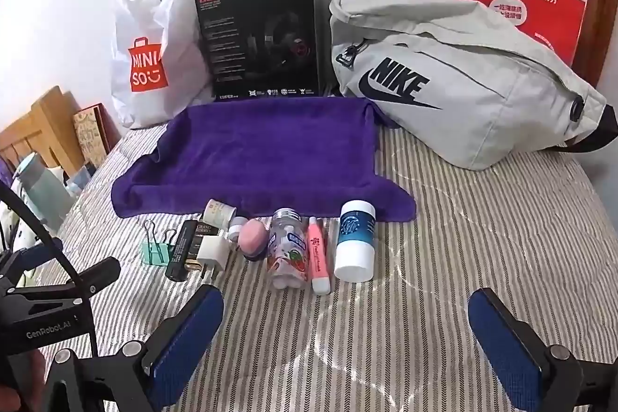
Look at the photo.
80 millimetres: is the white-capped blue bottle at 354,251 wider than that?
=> No.
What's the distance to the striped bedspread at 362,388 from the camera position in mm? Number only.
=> 197
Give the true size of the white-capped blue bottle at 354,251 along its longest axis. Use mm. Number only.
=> 81
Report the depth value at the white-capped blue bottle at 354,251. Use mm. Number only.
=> 253
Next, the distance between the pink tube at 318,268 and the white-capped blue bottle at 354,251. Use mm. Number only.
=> 40
